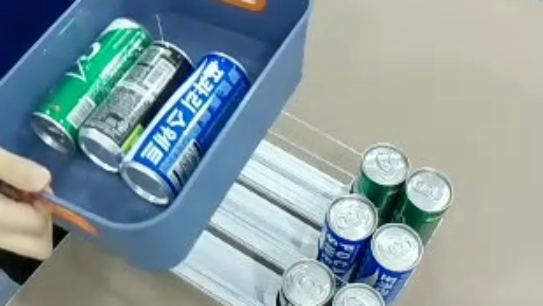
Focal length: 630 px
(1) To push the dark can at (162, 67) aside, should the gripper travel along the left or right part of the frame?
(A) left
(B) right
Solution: A
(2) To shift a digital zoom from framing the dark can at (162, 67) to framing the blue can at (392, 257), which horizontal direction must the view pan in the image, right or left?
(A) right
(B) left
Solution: A
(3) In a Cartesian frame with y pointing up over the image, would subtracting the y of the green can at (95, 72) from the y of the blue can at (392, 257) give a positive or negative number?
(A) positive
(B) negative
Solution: B
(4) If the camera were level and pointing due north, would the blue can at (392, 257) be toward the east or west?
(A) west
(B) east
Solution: B
